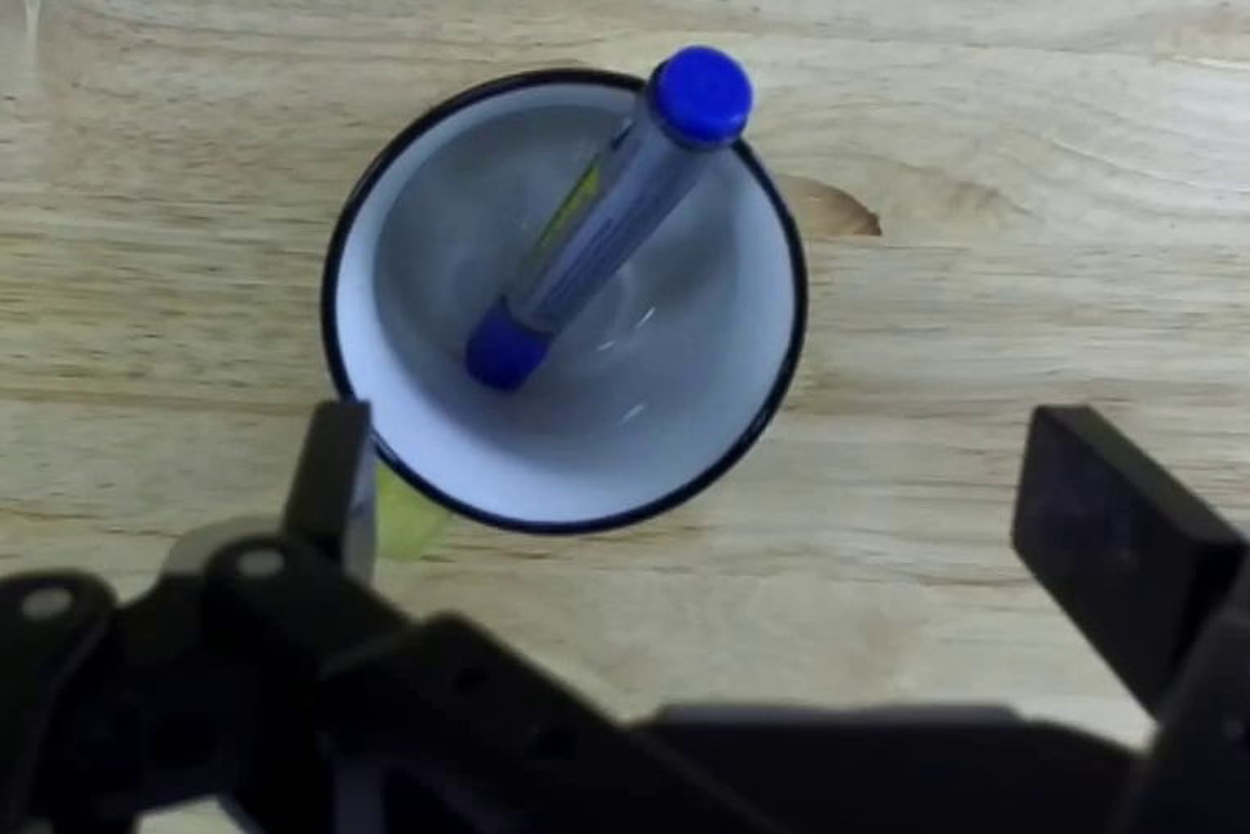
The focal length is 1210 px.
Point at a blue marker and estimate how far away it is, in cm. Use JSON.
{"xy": [688, 115], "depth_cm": 20.4}
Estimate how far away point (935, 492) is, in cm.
34.4
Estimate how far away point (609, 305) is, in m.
0.314
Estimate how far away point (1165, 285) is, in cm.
32.8
